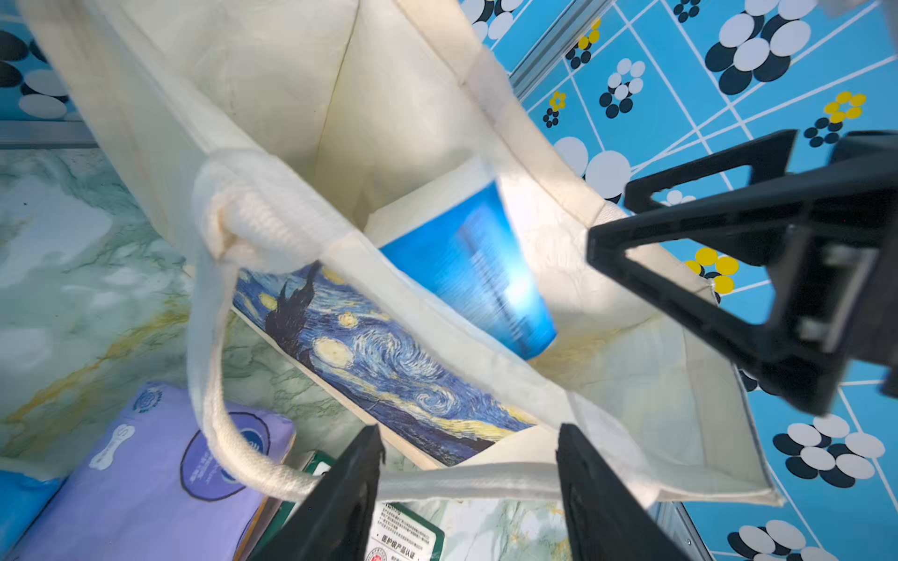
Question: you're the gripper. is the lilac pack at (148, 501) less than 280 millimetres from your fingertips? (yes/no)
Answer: yes

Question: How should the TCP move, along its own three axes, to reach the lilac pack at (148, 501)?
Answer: 176 millimetres left, 102 millimetres down, 38 millimetres forward

